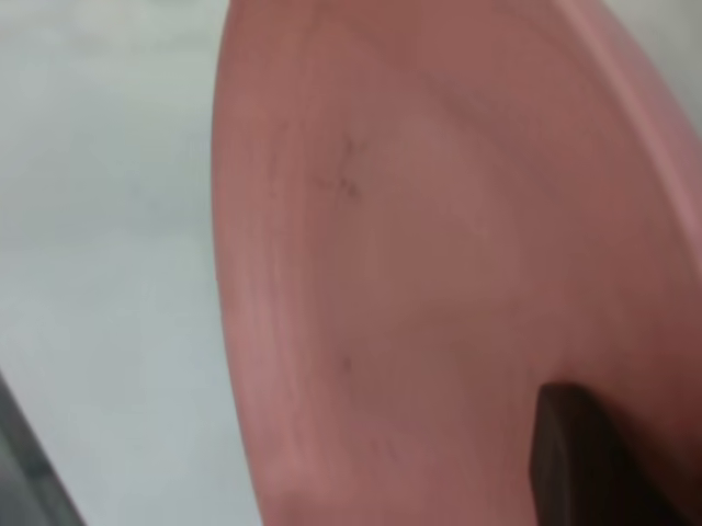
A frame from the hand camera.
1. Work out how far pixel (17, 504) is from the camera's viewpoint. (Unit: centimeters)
Roughly 32.9 cm.
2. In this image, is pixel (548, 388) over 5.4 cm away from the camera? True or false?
true
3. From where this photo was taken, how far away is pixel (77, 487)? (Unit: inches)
13.0 in.
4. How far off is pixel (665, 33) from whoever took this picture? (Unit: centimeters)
35.8 cm or so.
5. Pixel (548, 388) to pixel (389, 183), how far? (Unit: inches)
About 3.5 in, straight-line.
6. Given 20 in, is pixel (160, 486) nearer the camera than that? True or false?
true
